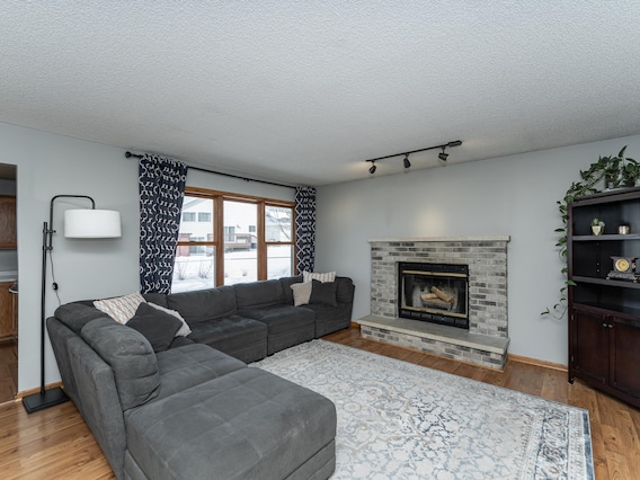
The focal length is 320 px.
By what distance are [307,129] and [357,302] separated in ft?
10.9

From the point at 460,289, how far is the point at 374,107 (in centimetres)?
297

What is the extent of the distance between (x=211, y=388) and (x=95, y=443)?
3.51 feet

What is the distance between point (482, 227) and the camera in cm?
416

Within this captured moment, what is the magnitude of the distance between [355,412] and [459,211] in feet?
9.80

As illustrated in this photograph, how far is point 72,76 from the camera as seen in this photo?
82.3 inches

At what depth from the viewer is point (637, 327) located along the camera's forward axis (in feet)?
8.67

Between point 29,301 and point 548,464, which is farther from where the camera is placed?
point 29,301

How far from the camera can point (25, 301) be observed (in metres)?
3.07

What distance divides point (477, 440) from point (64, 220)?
13.2 feet

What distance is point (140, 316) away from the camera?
304 cm

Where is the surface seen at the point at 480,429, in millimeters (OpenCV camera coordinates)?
(1234, 1457, 2415)

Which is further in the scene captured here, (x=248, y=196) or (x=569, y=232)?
(x=248, y=196)

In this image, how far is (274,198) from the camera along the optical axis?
18.1ft

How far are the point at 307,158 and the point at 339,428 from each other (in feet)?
9.87

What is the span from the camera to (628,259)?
2829 mm

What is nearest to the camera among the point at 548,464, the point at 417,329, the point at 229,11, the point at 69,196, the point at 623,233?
the point at 229,11

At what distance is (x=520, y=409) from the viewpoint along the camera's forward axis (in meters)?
2.69

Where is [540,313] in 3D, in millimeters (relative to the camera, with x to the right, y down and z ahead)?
(2613, 875, 3718)

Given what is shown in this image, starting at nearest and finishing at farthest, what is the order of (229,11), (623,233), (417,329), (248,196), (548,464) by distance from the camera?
(229,11)
(548,464)
(623,233)
(417,329)
(248,196)

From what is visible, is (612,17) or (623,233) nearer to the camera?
(612,17)

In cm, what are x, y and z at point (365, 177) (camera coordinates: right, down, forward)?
(76, -104, 525)

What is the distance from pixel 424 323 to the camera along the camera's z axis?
4.54 meters
